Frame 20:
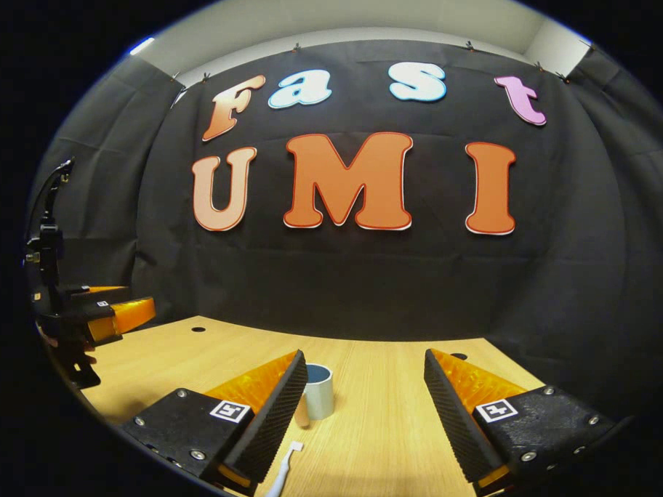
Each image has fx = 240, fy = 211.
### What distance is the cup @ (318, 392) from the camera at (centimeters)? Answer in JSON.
{"value_cm": 29}

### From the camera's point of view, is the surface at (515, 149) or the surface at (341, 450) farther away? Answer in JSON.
{"value": "surface at (515, 149)"}

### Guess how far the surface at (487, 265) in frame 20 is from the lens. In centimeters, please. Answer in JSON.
{"value_cm": 54}

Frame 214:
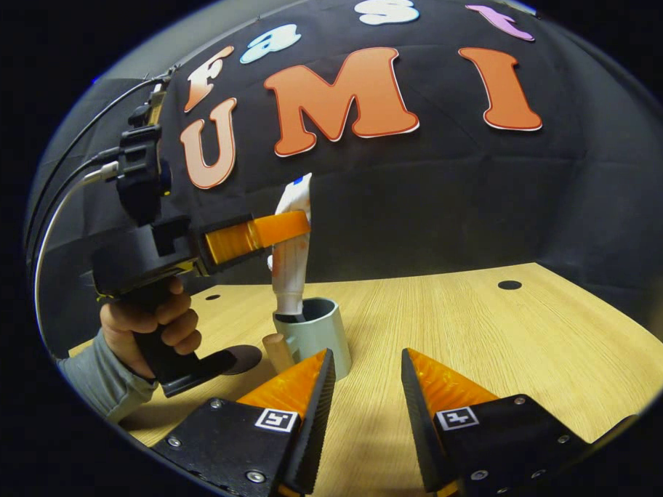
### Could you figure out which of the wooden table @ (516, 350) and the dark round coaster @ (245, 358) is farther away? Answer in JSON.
{"value": "dark round coaster"}

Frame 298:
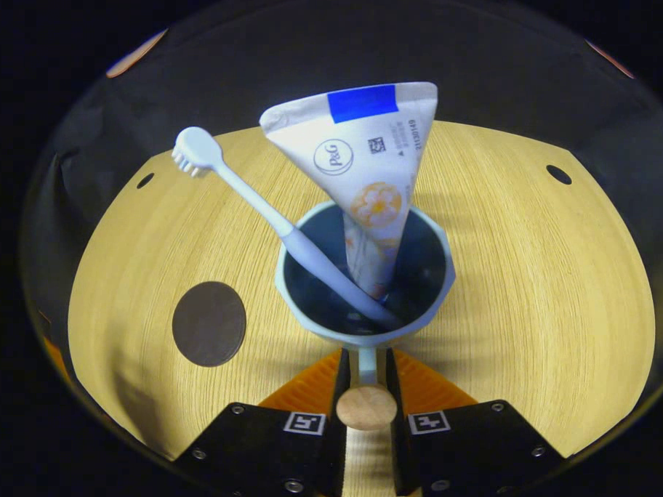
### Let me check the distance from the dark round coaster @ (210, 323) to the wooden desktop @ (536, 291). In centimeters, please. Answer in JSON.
{"value_cm": 31}

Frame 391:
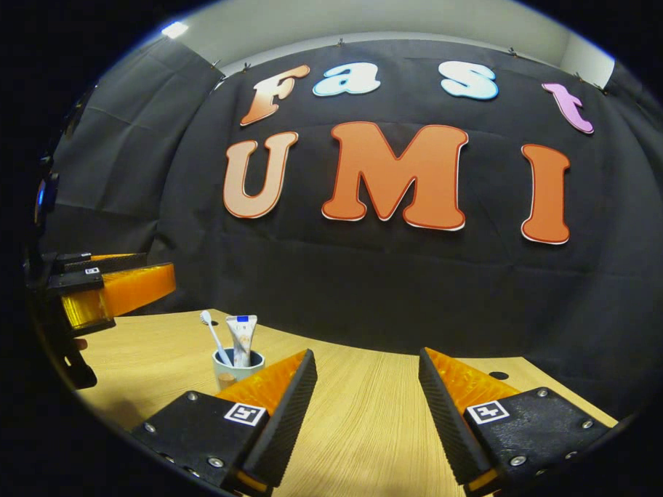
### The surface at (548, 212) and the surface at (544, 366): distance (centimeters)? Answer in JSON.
{"value_cm": 45}

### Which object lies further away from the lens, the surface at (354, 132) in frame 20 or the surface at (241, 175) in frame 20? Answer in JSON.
{"value": "surface at (241, 175) in frame 20"}

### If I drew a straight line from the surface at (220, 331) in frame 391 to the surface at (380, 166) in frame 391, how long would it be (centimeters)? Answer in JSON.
{"value_cm": 63}

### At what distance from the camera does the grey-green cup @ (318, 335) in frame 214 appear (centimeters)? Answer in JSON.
{"value_cm": 22}

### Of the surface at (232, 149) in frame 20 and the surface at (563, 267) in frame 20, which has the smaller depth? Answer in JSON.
{"value": "surface at (563, 267) in frame 20"}

